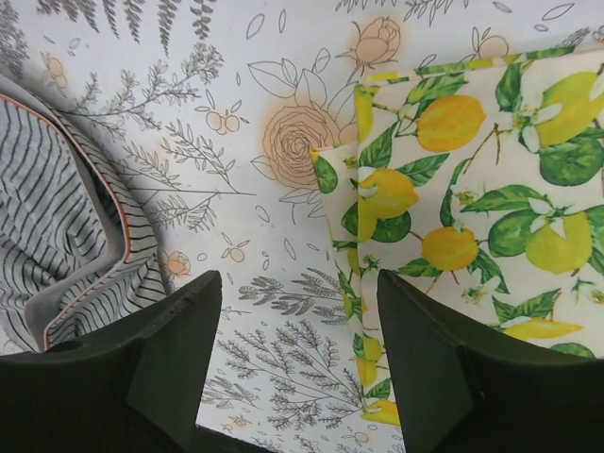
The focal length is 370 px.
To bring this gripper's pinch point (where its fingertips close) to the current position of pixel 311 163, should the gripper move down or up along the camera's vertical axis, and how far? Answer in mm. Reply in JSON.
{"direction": "up", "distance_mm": 52}

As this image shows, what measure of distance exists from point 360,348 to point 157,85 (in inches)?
6.91

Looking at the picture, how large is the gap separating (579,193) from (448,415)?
103 millimetres

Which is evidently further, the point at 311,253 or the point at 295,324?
the point at 295,324

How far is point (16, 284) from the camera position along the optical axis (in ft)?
0.829

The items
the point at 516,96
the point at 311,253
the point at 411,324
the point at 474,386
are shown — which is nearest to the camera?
the point at 474,386

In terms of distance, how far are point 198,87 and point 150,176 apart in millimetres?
64

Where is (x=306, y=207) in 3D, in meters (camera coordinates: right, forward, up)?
(0.002, 0.192, 0.012)

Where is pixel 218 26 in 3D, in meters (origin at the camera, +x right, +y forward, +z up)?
(-0.039, 0.171, 0.095)

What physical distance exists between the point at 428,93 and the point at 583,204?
69 mm

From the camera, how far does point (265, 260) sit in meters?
0.214

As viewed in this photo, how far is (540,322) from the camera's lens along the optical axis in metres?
0.156

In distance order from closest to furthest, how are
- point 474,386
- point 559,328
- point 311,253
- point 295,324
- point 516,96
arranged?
1. point 474,386
2. point 516,96
3. point 559,328
4. point 311,253
5. point 295,324

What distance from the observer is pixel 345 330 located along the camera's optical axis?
0.215 meters

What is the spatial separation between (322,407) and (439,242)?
5.92 inches

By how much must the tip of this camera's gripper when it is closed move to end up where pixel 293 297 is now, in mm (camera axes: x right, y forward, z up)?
(-4, 69, -20)

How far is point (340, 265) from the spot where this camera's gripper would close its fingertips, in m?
0.041

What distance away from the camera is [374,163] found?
0.499 ft

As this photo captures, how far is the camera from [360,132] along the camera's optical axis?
0.150 meters

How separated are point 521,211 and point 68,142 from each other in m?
0.235

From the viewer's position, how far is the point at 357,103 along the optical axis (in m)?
0.147

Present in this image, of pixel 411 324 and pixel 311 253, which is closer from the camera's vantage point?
pixel 411 324

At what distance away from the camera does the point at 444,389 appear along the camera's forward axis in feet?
0.262

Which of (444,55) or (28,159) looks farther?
(28,159)

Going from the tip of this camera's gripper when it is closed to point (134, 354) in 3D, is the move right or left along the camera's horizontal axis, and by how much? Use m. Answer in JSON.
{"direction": "left", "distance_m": 0.032}

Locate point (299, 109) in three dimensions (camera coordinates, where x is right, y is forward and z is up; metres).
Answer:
(-0.001, 0.173, 0.057)

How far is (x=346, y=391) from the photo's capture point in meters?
0.233
